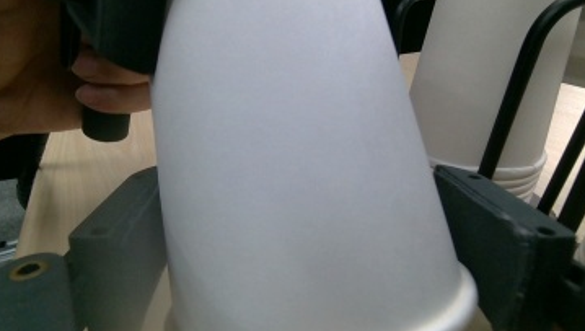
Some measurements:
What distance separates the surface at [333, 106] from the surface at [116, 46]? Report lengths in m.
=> 0.044
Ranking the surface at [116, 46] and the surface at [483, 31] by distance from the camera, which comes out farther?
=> surface at [483, 31]
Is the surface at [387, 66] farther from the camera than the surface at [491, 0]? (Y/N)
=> N
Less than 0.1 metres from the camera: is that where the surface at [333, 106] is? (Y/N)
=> Y
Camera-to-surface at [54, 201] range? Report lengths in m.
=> 0.239
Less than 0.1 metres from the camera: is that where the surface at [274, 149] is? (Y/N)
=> Y
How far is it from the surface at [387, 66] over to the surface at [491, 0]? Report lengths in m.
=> 0.113
